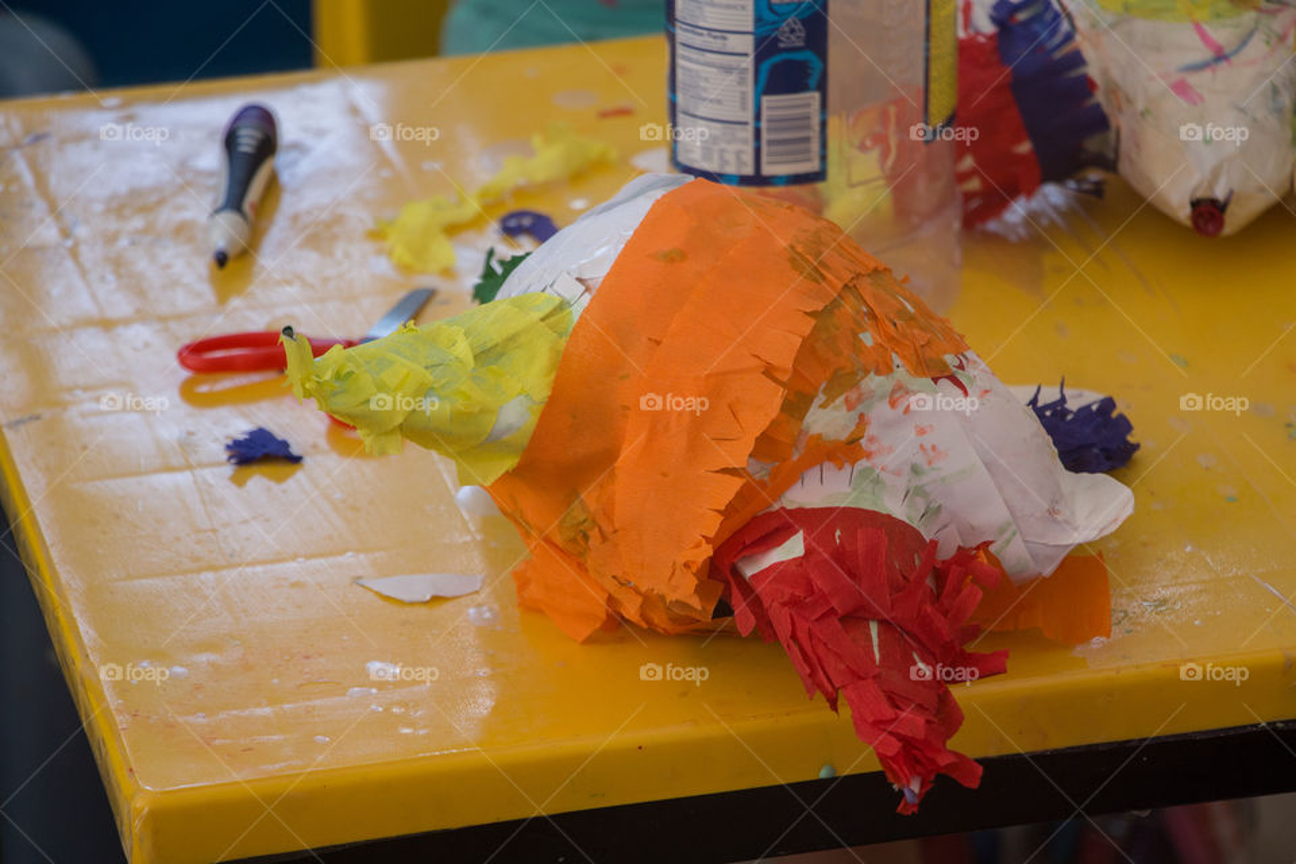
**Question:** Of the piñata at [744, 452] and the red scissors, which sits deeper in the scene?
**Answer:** The red scissors.

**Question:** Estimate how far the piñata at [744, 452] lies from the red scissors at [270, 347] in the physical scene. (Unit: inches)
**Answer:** Approximately 12.4 in.

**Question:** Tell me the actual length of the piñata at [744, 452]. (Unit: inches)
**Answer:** Approximately 11.3 in.

